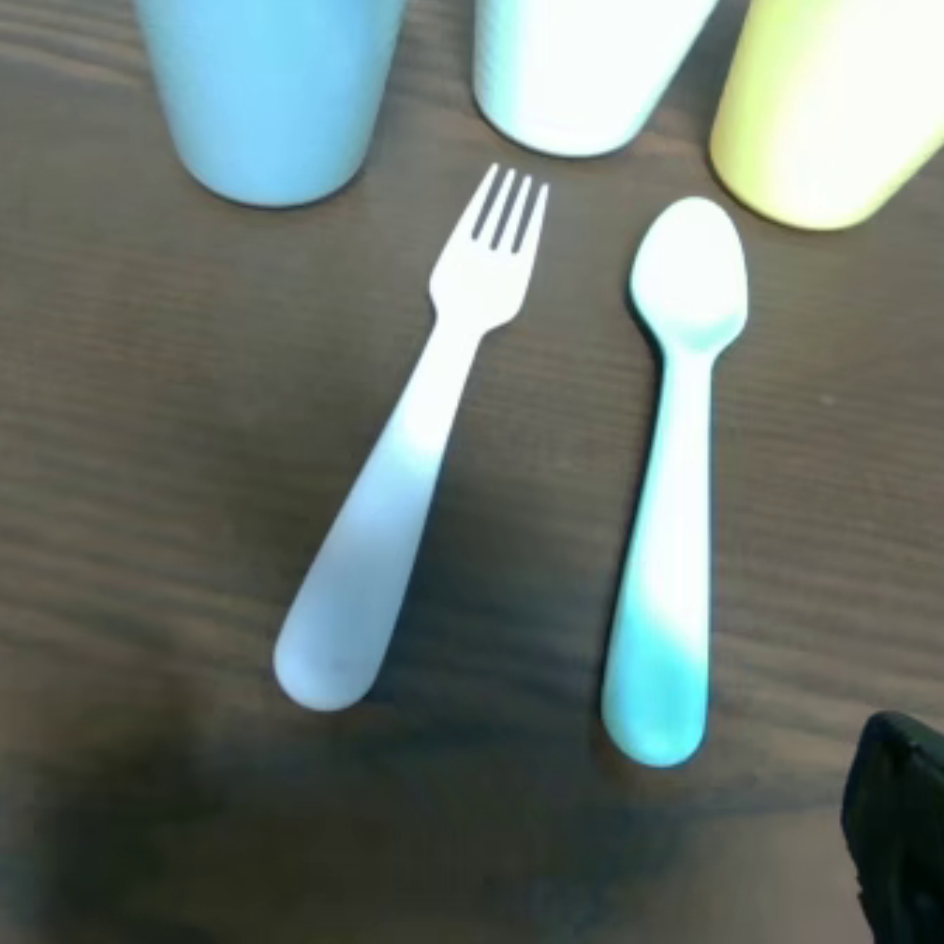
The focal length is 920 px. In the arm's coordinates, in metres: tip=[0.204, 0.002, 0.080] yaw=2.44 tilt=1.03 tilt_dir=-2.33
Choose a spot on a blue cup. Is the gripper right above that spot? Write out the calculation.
Blue cup: at (271, 7)
Where the gripper would land: (338, 882)
Offset right in the picture ≈ -0.027 m
Offset up in the picture ≈ 0.162 m
Picture right, in the arm's axes = (cos(yaw), sin(yaw)) = (cos(2.44), sin(2.44)) = (-0.764, 0.645)
Picture up, in the arm's axes = (-sin(yaw), cos(yaw)) = (-0.645, -0.764)
Move = offset right × picture right + offset up × picture up = -0.027 × (-0.764, 0.645) + 0.162 × (-0.645, -0.764) = (-0.084, -0.141) m
New position = tip + move = (0.204, 0.002) + (-0.084, -0.141) = (0.120, -0.139) m
Distance to move = √((-0.084)² + (-0.141)²) = 0.164 m
Lined up (within 0.02 m)? 0.164 ≥ 0.02, so no
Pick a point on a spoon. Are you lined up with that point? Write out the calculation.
Spoon: at (689, 282)
Where the gripper would land: (338, 882)
Offset right in the picture ≈ 0.089 m
Offset up in the picture ≈ 0.151 m
Picture right, in the arm's axes = (cos(yaw), sin(yaw)) = (cos(2.44), sin(2.44)) = (-0.764, 0.645)
Picture up, in the arm's axes = (-sin(yaw), cos(yaw)) = (-0.645, -0.764)
Move = offset right × picture right + offset up × picture up = 0.089 × (-0.764, 0.645) + 0.151 × (-0.645, -0.764) = (-0.165, -0.058) m
New position = tip + move = (0.204, 0.002) + (-0.165, -0.058) = (0.039, -0.056) m
Distance to move = √((-0.165)² + (-0.058)²) = 0.175 m
Lined up (within 0.02 m)? 0.175 ≥ 0.02, so no
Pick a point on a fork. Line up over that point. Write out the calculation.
Fork: at (332, 639)
Where the gripper would land: (338, 882)
Offset right in the picture ≈ -0.004 m
Offset up in the picture ≈ 0.046 m
Picture right, in the arm's axes = (cos(yaw), sin(yaw)) = (cos(2.44), sin(2.44)) = (-0.764, 0.645)
Picture up, in the arm's axes = (-sin(yaw), cos(yaw)) = (-0.645, -0.764)
Move = offset right × picture right + offset up × picture up = -0.004 × (-0.764, 0.645) + 0.046 × (-0.645, -0.764) = (-0.027, -0.038) m
New position = tip + move = (0.204, 0.002) + (-0.027, -0.038) = (0.177, -0.036) m
Distance to move = √((-0.027)² + (-0.038)²) = 0.047 m
Lined up before the move (within 0.02 m)? 0.047 ≥ 0.02, so no
